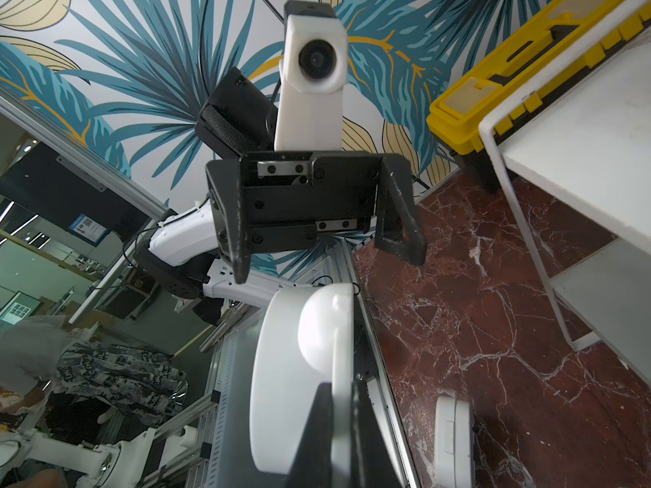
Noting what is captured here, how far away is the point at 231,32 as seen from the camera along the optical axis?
1.749ft

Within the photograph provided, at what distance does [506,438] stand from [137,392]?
2745 millimetres

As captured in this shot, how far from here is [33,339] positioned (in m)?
2.00

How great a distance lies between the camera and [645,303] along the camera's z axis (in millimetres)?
212

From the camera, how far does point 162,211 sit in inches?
27.97

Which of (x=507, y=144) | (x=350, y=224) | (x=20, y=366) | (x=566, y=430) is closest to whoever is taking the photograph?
(x=507, y=144)

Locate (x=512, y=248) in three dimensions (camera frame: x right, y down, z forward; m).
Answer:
(0.338, 0.007, 0.478)

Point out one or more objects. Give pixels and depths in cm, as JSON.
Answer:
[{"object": "held clock", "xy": [280, 380], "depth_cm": 11.2}]

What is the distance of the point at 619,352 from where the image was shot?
0.21m

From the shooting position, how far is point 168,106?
23.46 inches

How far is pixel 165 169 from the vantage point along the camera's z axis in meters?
0.67

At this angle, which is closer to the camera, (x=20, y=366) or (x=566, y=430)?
(x=566, y=430)

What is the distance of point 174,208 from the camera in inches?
28.68

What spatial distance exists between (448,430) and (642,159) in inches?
12.38

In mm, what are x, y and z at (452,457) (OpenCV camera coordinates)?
(144, 224, 305)

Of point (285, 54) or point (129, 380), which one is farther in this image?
point (129, 380)

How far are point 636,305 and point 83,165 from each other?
35.69 inches

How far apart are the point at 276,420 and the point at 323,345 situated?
3.4cm
